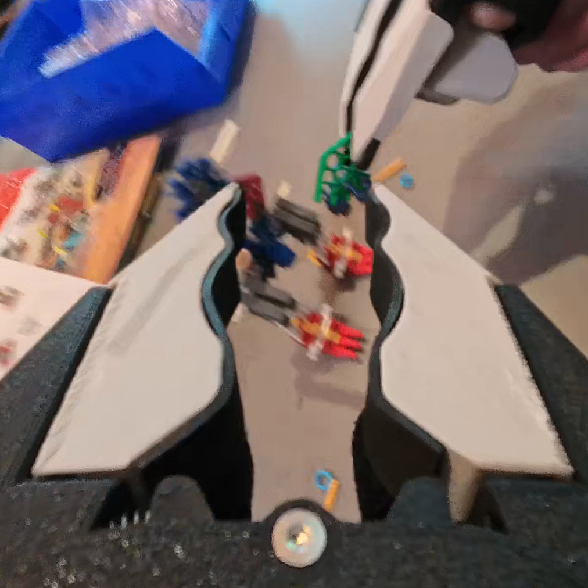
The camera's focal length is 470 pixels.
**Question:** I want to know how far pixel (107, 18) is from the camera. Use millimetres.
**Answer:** Pixel (107, 18) has a depth from the camera of 511 millimetres.

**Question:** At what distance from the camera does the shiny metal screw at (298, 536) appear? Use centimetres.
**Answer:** Looking through the camera, the shiny metal screw at (298, 536) is about 6 centimetres away.

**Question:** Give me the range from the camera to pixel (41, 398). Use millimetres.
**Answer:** The distance from the camera to pixel (41, 398) is 75 millimetres.

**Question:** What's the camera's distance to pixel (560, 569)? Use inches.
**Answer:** The z-distance from the camera to pixel (560, 569) is 2 inches.

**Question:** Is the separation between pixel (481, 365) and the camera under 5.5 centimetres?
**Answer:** No.

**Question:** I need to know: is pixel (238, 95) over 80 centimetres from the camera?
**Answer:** No.

